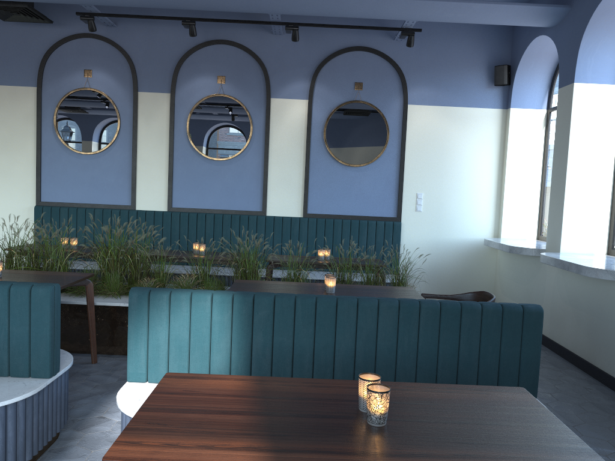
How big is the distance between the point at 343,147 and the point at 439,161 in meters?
1.28

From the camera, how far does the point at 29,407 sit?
8.81ft

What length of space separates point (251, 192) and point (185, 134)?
1141mm

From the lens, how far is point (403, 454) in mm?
1555

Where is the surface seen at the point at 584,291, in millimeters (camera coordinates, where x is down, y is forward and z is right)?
(556, 4861, 2530)

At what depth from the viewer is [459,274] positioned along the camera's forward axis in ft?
23.3

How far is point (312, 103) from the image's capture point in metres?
6.90

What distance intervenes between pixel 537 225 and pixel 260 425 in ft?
20.2

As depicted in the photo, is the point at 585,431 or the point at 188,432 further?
the point at 585,431

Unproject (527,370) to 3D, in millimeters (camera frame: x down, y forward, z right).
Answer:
(743, 2836, 1169)

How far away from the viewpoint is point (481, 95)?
693cm

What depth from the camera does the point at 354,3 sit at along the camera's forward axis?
5407 mm

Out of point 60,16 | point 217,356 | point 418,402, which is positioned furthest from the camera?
point 60,16

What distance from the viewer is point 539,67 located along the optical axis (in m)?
6.65

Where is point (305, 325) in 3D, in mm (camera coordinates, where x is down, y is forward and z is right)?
(499, 2808, -8)

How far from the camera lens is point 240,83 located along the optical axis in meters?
6.90

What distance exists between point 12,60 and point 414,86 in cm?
519

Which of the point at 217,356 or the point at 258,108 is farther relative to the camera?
the point at 258,108

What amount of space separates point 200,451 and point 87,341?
11.5 feet

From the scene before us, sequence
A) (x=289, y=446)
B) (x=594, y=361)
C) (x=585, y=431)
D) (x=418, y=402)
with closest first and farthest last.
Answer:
(x=289, y=446), (x=418, y=402), (x=585, y=431), (x=594, y=361)

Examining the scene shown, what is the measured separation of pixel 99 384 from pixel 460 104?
5.40 meters

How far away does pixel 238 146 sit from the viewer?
22.8 ft
